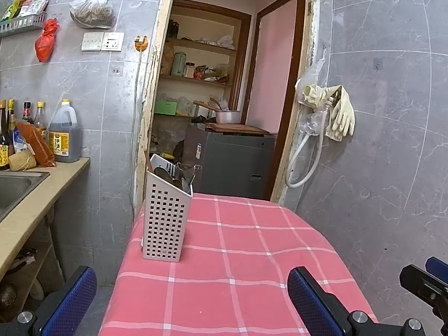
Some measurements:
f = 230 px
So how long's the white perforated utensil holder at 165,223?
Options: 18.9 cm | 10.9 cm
18.9 cm
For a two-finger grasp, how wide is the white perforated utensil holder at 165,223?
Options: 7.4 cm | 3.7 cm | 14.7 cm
7.4 cm
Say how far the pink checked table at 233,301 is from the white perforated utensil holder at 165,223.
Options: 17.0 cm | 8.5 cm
17.0 cm
